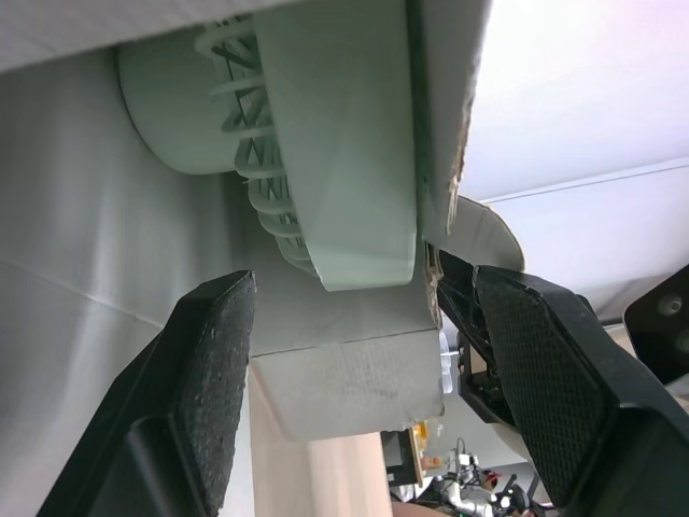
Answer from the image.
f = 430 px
Farther one, the pale green fan at pixel [324, 161] or the surface at [515, 251]? The surface at [515, 251]
Farther one, the surface at [355, 389] or the surface at [374, 217]? The surface at [355, 389]
what is distance of the surface at [551, 346] to the camera
Roughly is fine. 0.07 metres
